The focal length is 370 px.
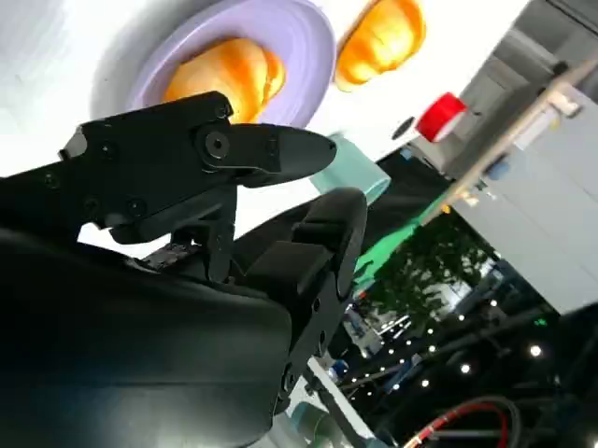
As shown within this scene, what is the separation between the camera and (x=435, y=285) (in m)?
4.218

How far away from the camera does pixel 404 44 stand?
0.339 metres

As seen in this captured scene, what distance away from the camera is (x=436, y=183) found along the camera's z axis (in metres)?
1.076

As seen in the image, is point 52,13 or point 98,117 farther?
point 98,117

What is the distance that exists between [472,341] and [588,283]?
115.13 inches

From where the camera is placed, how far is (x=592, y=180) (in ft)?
6.609

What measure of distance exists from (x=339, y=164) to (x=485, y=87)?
188.0 centimetres

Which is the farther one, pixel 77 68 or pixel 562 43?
pixel 562 43

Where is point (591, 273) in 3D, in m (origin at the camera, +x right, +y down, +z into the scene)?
(1.826, 0.292, 2.262)

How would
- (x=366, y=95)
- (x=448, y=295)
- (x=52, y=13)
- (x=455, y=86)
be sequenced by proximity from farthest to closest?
1. (x=448, y=295)
2. (x=455, y=86)
3. (x=366, y=95)
4. (x=52, y=13)

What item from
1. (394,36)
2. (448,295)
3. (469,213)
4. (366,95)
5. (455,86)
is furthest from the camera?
(448,295)

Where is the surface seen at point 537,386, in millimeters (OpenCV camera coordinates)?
(2672, 1795, 4060)

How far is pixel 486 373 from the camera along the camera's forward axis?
4820mm

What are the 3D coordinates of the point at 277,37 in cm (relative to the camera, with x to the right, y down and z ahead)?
(-1.7, -14.7, 28.2)

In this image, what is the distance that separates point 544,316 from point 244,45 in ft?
18.005

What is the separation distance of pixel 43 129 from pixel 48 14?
7.0cm

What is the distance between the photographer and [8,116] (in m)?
0.197

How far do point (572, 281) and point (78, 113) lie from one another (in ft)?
9.559

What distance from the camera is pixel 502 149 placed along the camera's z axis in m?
1.814

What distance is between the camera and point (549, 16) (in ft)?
6.190

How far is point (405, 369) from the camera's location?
5289mm

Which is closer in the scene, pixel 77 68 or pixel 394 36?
pixel 77 68
